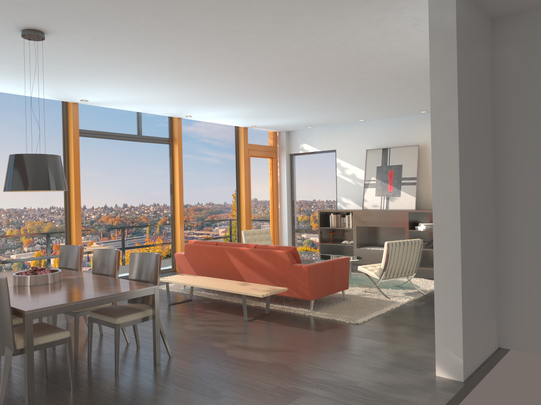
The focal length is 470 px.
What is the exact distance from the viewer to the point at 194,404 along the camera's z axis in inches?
134

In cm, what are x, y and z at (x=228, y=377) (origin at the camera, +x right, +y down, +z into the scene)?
(-35, 149, 389)

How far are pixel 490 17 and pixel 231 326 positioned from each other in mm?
4189

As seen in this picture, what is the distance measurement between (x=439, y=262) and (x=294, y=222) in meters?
8.25

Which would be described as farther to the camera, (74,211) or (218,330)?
(74,211)

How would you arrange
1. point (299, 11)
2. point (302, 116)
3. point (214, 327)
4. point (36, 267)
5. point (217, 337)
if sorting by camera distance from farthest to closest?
point (302, 116)
point (214, 327)
point (217, 337)
point (36, 267)
point (299, 11)

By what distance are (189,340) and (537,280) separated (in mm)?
3426

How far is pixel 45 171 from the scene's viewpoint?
4.38 metres

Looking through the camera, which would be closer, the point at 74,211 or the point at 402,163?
the point at 74,211

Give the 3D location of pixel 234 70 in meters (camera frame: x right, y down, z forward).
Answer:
(-0.47, -1.66, 6.07)

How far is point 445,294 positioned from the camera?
12.4ft

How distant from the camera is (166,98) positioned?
7673 mm

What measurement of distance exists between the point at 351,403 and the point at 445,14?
121 inches

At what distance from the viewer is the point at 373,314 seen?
5.74 m

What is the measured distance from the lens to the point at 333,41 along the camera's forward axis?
16.5 ft

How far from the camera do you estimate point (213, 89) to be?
23.3 feet

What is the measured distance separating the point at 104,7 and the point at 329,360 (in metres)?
3.67

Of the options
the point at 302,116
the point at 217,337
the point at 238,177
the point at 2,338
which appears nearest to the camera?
the point at 2,338

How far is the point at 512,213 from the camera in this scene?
14.4ft

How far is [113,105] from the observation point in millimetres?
8184

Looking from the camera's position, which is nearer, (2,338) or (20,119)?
(2,338)

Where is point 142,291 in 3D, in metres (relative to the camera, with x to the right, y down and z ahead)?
(-1.13, 0.83, 4.14)

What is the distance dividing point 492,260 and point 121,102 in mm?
6185
